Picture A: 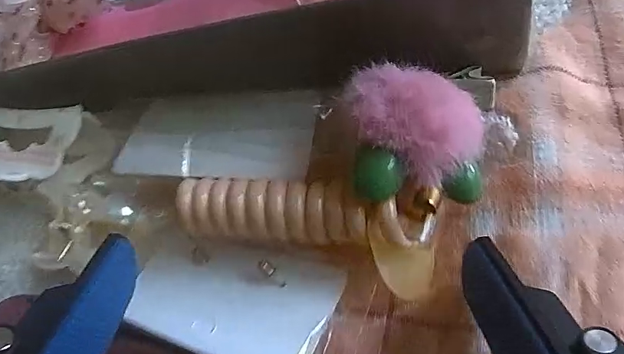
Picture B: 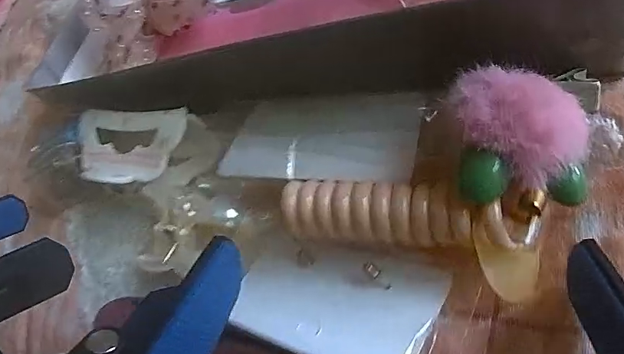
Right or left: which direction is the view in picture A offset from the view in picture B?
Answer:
right
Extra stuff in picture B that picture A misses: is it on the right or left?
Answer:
left
